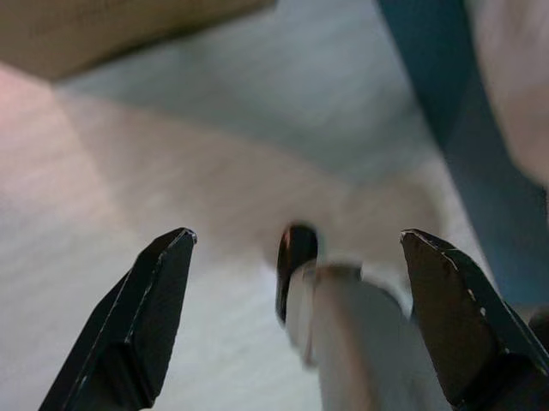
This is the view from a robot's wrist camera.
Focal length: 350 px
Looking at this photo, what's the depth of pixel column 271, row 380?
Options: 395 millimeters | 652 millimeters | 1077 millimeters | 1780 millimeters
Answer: 652 millimeters
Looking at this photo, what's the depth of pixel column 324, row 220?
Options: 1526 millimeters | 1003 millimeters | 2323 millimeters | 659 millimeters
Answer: 659 millimeters
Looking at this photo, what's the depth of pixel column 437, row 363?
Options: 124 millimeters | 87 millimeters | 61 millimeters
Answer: 87 millimeters
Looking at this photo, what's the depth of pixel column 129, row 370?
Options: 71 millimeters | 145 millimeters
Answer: 71 millimeters
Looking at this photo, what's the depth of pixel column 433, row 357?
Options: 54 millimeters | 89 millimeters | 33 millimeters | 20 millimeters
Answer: 89 millimeters
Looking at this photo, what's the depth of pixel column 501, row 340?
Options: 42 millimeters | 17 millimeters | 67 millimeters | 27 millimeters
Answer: 67 millimeters
